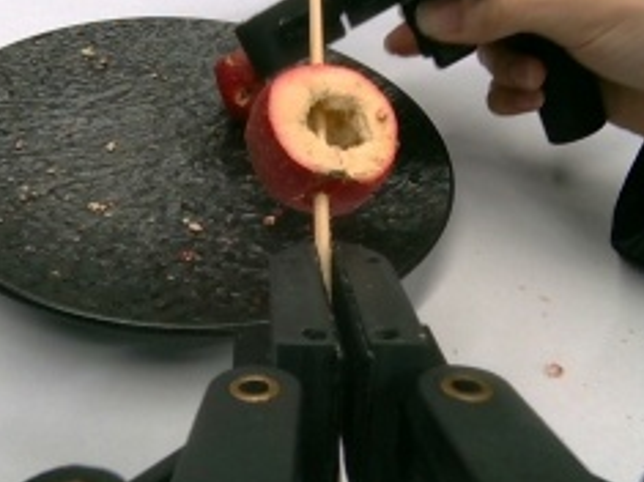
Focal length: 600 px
| the spot at (576, 253) distance from lens | 10.0 inches |
| farther from lens, the spot at (464, 376) or the spot at (527, 357) | the spot at (527, 357) |
| real distance the spot at (135, 23) to the spot at (464, 376) | 11.0 inches |
| true distance the spot at (258, 390) to the spot at (365, 360) | 0.6 inches |
| camera range to the spot at (365, 360) | 3.0 inches |
| the spot at (138, 110) z distance from camera | 10.2 inches |
| dist the spot at (527, 357) to the spot at (576, 253) | 2.7 inches |
